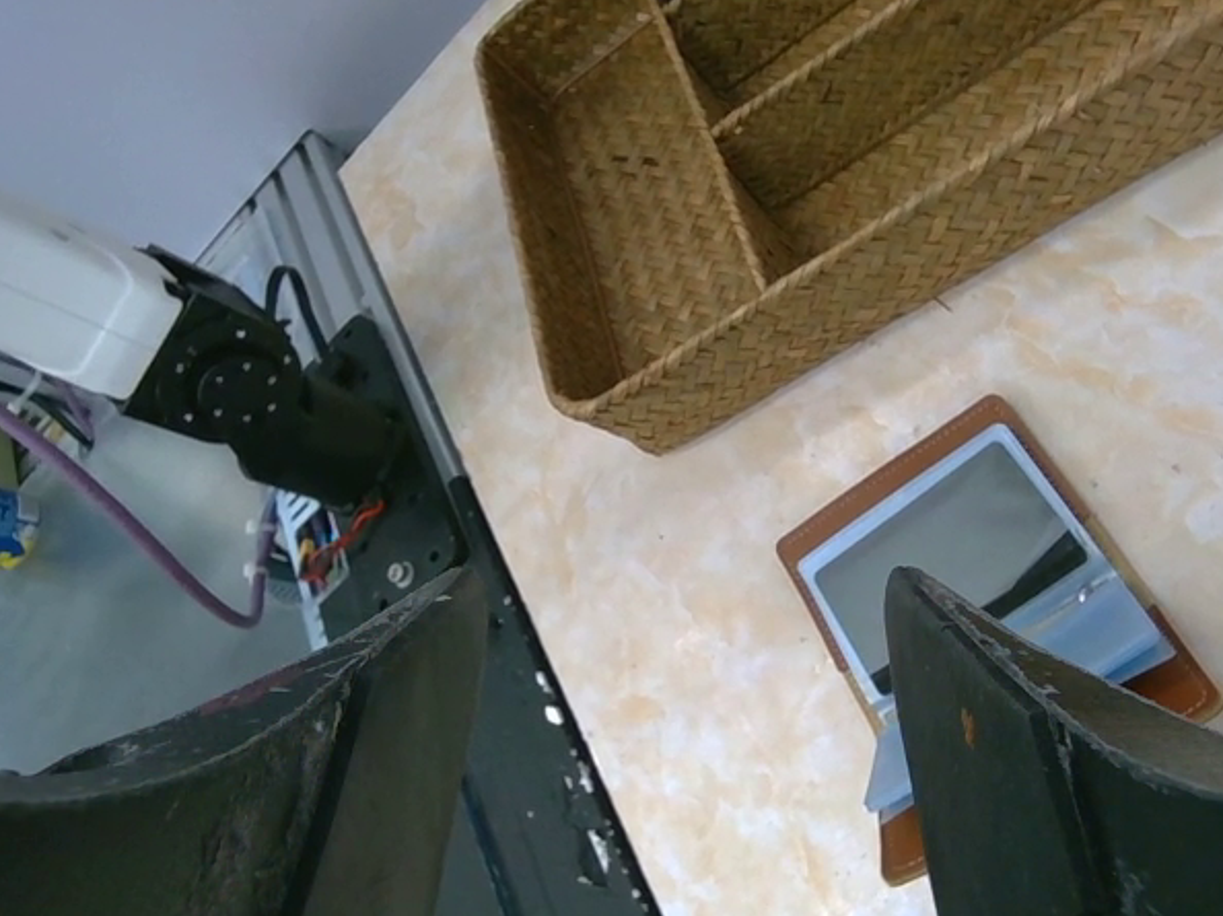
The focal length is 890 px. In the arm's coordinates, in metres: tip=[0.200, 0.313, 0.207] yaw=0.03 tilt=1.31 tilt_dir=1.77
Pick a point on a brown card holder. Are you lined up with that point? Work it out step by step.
Brown card holder: at (1178, 686)
Spot straight below the gripper: (976, 713)
Offset right in the image ≈ 0.063 m
Offset up in the image ≈ 0.003 m
Image right, in the arm's axes = (cos(yaw), sin(yaw)) = (cos(0.03), sin(0.03)) = (1.000, 0.030)
Image up, in the arm's axes = (-sin(yaw), cos(yaw)) = (-0.030, 1.000)
Move = offset right × image right + offset up × image up = 0.063 × (1.000, 0.030) + 0.003 × (-0.030, 1.000) = (0.063, 0.005) m
New position = tip + move = (0.200, 0.313) + (0.063, 0.005) = (0.263, 0.318) m
Distance to move = √(0.063² + 0.005²) = 0.063 m
Lined up (within 0.02 m)? 0.063 ≥ 0.02, so no
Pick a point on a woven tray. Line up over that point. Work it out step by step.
Woven tray: at (789, 145)
Spot straight below the gripper: (976, 713)
Offset right in the image ≈ -0.046 m
Offset up in the image ≈ 0.237 m
Image right, in the arm's axes = (cos(yaw), sin(yaw)) = (cos(0.03), sin(0.03)) = (1.000, 0.030)
Image up, in the arm's axes = (-sin(yaw), cos(yaw)) = (-0.030, 1.000)
Move = offset right × image right + offset up × image up = -0.046 × (1.000, 0.030) + 0.237 × (-0.030, 1.000) = (-0.053, 0.236) m
New position = tip + move = (0.200, 0.313) + (-0.053, 0.236) = (0.147, 0.549) m
Distance to move = √((-0.053)² + 0.236²) = 0.242 m
Lined up already (within 0.02 m)? 0.242 ≥ 0.02, so no
